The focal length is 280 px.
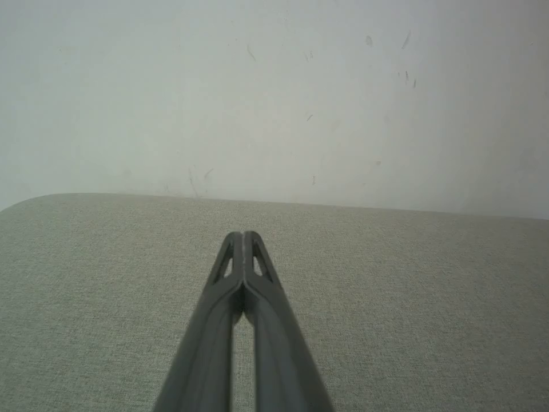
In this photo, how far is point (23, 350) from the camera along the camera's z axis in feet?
0.680

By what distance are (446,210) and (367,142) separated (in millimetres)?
254

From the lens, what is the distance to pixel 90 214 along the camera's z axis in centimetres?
40.5

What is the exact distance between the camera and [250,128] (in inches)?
22.03

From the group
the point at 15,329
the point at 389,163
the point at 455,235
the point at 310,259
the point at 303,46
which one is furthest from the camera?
the point at 389,163

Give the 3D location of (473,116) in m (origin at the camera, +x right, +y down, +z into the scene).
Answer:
(0.382, -0.172, 0.558)

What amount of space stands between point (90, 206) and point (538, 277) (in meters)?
0.615

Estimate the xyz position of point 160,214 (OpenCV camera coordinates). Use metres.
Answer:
(-0.172, 0.013, 0.418)

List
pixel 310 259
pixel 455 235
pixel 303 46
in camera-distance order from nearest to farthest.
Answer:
pixel 310 259, pixel 455 235, pixel 303 46

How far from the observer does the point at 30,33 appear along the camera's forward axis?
45.9 centimetres

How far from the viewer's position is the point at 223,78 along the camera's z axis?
0.512 meters

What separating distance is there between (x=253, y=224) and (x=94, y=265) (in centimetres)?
20.1

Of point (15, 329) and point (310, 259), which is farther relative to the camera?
point (310, 259)

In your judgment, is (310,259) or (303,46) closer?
(310,259)

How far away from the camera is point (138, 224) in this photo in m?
0.381

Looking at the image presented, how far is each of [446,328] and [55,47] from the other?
0.718m

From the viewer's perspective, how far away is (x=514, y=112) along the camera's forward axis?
0.556 meters

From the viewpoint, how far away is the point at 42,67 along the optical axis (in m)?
0.489

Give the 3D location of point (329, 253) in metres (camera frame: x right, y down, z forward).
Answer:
(0.065, 0.057, 0.345)

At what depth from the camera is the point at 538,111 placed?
556mm

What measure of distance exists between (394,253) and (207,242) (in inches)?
9.00

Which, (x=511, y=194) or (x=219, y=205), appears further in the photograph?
(x=511, y=194)

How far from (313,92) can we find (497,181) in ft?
1.456
